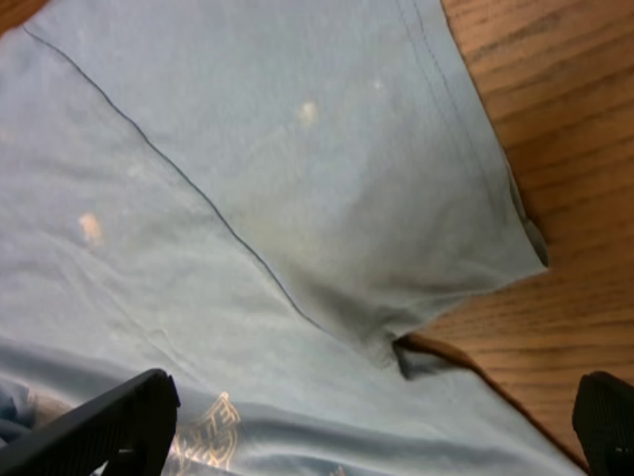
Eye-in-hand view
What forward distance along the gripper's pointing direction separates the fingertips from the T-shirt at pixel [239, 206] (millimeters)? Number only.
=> 119
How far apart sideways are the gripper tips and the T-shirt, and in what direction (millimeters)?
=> left: 65
